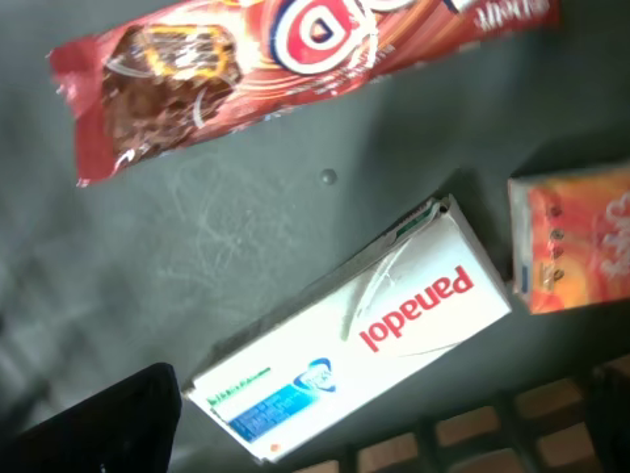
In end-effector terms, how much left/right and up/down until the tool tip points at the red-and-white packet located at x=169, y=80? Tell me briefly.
About 6.8 centimeters to the left and 5.7 centimeters up.
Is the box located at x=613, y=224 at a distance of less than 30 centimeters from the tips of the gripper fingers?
Yep
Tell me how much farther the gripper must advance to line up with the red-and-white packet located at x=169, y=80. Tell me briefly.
The red-and-white packet located at x=169, y=80: 7.7 centimeters.
